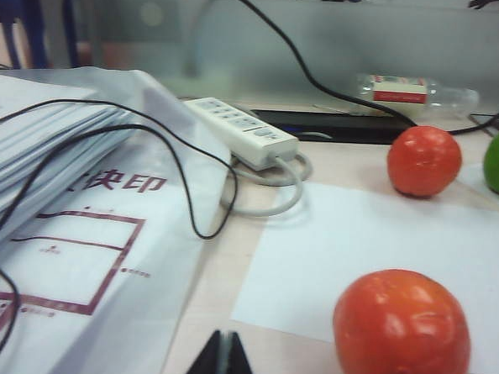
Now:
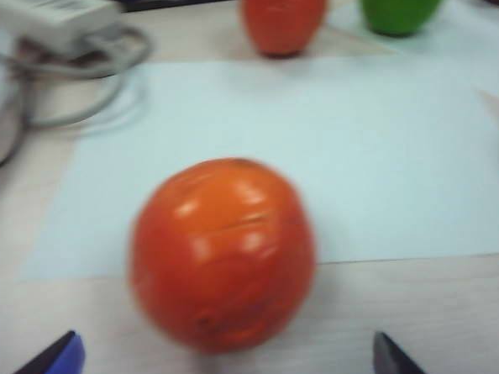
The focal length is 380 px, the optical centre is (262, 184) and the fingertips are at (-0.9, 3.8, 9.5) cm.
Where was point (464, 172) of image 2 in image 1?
out of view
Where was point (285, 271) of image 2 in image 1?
[456, 358]
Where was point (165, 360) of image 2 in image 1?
out of view
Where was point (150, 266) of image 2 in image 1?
[359, 330]
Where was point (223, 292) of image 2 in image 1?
[415, 359]
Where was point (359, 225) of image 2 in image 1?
[488, 347]
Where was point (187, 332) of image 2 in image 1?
out of view
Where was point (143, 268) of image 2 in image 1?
[353, 330]
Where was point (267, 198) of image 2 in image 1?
[445, 304]
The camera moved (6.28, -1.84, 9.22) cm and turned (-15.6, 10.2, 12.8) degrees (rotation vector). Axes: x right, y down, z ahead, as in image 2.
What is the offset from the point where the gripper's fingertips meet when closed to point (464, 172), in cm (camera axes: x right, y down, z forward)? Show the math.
Match in image 1: out of view, so can't triangulate
Depth by eye ≈ 23.9 cm
Right of the camera = (x - centre x) · depth / focal length = (464 - 262) · 23.9 / 380 = 12.7 cm
Down from the camera = (y - centre y) · depth / focal length = (172 - 184) · 23.9 / 380 = -0.8 cm
From the fingertips = (right, down, depth) - fingertips = (12.7, -0.8, 23.9) - (-0.9, 3.8, 9.5) = (13.6, -4.6, 14.4) cm
Would the fingertips close on that exact spot? no
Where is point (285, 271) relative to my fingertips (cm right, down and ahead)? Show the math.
Match in image 1: (456, 358)
Lens distortion: small
Without the rotation = (456, 358) rotated by (15.6, -10.2, -12.8) degrees = (386, 204)
Parallax in x = 386 - 285 = 101 px
Pixels from centre = 386 - 262 = 124 px
Depth = (focal length · move right - pixels from centre · move ahead) / parallax = (380 · 6.28 - 124 · 9.22) / 101 = (2386.4 - 1143.28) / 101 = 1243.12 / 101 = 12.3 cm
Right of the camera = (x - centre x) · depth / focal length = (285 - 262) · 12.3 / 380 = 0.7 cm
Down from the camera = (y - centre y) · depth / focal length = (271 - 184) · 12.3 / 380 = 2.8 cm
From the fingertips = (right, down, depth) - fingertips = (0.7, 2.8, 12.3) - (-0.9, 3.8, 9.5) = (1.6, -1.0, 2.8) cm
Would the fingertips close on that exact spot? no
